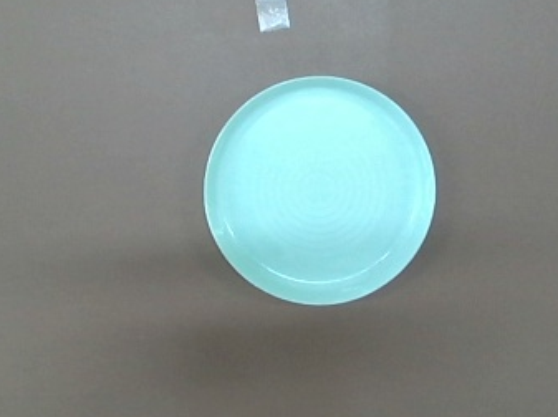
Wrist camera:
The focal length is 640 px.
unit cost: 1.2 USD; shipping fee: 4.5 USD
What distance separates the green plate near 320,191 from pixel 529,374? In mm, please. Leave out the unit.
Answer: 239
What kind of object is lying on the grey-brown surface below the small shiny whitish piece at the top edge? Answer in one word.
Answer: Plate
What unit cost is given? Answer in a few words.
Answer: 1.2 USD
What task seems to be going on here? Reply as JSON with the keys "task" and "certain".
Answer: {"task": "unclear, no action is visible", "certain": false}
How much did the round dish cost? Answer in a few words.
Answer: Can't tell from the photo
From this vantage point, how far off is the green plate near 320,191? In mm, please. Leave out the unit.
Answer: 525
